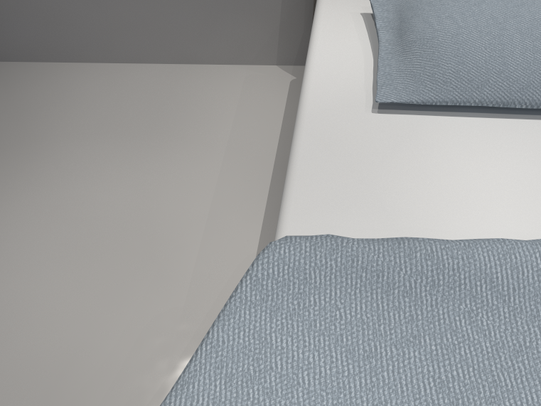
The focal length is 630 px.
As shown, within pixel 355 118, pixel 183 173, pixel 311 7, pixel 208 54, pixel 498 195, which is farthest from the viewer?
pixel 208 54

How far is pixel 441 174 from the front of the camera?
145 centimetres

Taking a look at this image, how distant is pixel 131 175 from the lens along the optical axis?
79.2 inches

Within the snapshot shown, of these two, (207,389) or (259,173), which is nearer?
(207,389)

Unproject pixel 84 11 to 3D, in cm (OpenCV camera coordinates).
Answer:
(-66, -68, 218)

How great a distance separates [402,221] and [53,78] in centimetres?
153

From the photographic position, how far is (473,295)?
1.20 m

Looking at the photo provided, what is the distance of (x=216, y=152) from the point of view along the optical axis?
6.81 ft

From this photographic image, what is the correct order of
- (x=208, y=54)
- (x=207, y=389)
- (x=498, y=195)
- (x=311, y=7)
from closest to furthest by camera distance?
1. (x=207, y=389)
2. (x=498, y=195)
3. (x=311, y=7)
4. (x=208, y=54)

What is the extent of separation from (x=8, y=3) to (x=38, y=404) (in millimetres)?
1396

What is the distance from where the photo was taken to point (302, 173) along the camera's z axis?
1453 millimetres

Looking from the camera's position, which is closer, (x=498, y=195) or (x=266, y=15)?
(x=498, y=195)

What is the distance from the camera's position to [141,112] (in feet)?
7.20

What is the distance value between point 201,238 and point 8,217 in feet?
1.99

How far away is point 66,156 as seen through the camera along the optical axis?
206 centimetres

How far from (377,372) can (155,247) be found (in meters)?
0.90

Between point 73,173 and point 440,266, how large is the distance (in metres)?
1.27

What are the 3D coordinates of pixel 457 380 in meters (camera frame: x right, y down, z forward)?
(0.32, 0.31, 1.12)

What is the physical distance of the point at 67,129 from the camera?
214 cm

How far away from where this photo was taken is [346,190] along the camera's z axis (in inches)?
56.0

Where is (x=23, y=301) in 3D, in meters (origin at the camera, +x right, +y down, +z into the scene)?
(-0.68, 0.27, 1.72)

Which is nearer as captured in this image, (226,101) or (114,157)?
(114,157)

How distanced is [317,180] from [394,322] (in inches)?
15.7
